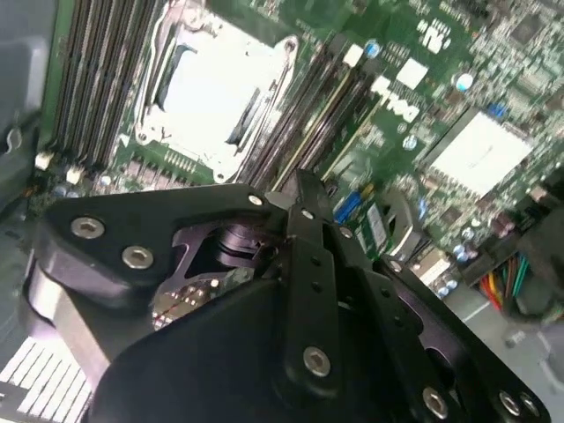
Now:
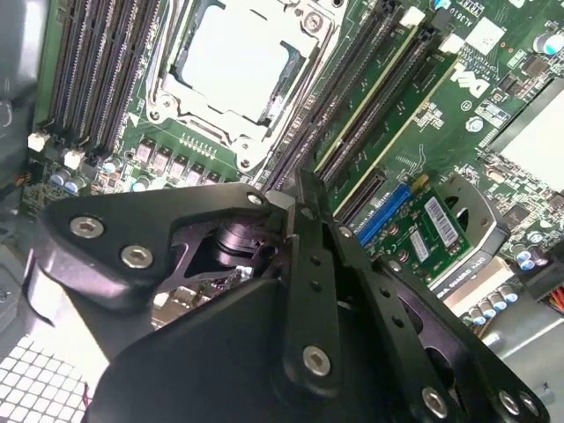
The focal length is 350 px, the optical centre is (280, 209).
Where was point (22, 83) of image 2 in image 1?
[28, 111]
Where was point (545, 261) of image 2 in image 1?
[476, 253]
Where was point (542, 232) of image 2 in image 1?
[473, 229]
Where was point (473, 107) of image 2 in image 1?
[408, 128]
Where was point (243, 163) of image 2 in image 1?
[219, 176]
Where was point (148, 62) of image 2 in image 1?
[135, 94]
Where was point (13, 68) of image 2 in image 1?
[21, 100]
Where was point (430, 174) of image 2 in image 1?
[376, 183]
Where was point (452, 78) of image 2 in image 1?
[388, 107]
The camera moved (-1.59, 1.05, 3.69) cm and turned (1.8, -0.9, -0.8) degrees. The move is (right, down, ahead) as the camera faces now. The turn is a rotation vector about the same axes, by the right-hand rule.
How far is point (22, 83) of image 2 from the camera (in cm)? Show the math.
Same point in image 1: (28, 111)
Lens distortion: small
Without the rotation = (28, 111) rotated by (-1.8, 0.9, 0.8) degrees = (40, 120)
Parallax in y = 120 − 83 = 37 px
Pixels from centre = 120 − 209 = -89 px
Depth = (focal length × move down − pixels from centre × move ahead) / parallax = (350 × 1.05 − (-89) × 3.69) / 37 = (367.5 − (-328.41)) / 37 = 695.91 / 37 = 18.8 cm
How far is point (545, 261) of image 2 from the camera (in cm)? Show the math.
Same point in image 1: (476, 253)
Lens distortion: small
Without the rotation = (476, 253) rotated by (-1.8, 0.9, 0.8) degrees = (483, 267)
Parallax in x = 483 − 545 = -62 px
Pixels from centre = 483 − 280 = 203 px
Depth = (focal length × move right − pixels from centre × move ahead) / parallax = (350 × (-1.59) − 203 × 3.69) / (-62) = (-556.5 − 749.07) / (-62) = -1305.57 / (-62) = 21.1 cm
